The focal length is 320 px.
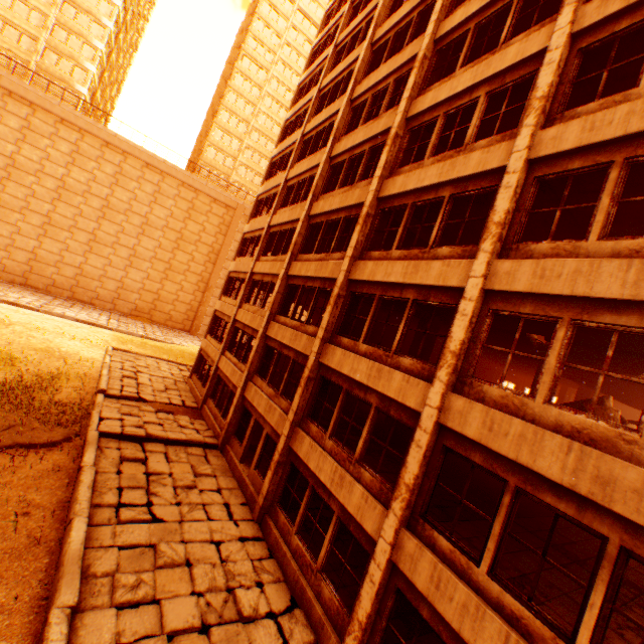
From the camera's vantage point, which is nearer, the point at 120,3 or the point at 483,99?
the point at 483,99

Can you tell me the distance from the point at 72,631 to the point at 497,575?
7.64 metres

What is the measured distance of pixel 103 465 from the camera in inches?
424

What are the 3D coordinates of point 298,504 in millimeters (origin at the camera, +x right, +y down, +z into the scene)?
(-885, 6833, 12047)

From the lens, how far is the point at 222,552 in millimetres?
8992

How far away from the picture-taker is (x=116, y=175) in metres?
35.6

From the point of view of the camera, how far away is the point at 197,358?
23.6m

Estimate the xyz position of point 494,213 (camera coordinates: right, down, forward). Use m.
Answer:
(3.86, -2.42, 7.20)

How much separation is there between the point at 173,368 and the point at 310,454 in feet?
64.7

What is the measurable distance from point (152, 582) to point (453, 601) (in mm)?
6488

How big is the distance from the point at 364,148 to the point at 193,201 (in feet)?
108

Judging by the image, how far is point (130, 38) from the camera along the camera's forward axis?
52.9 metres

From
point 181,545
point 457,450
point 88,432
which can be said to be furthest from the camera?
point 88,432

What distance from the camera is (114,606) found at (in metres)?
6.59

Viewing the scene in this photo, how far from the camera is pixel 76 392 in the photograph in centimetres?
1642

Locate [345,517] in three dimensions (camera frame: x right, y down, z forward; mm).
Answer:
(601, 4972, 8180)

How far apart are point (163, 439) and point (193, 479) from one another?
118 inches

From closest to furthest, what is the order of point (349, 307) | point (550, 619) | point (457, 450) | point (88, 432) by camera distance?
point (550, 619) → point (457, 450) → point (349, 307) → point (88, 432)

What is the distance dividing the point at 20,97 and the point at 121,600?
144ft

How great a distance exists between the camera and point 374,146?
41.9 feet

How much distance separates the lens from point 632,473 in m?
4.34

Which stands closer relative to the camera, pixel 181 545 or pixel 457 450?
pixel 457 450
